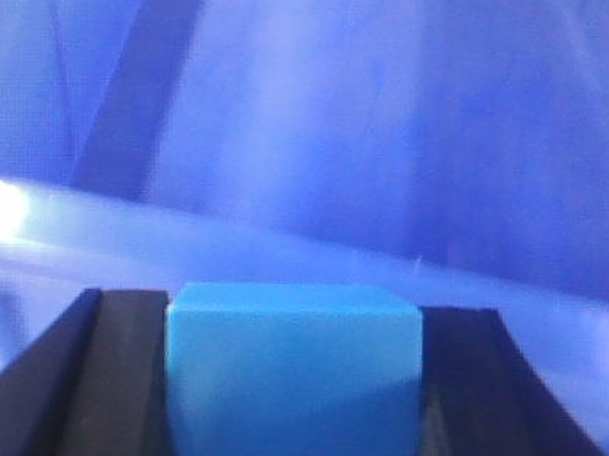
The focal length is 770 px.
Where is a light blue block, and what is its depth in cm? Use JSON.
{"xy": [292, 380], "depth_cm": 10.0}
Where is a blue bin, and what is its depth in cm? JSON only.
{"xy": [477, 77], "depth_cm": 47.8}
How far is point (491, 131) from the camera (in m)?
0.45
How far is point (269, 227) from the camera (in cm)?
38.5
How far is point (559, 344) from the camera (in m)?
0.18
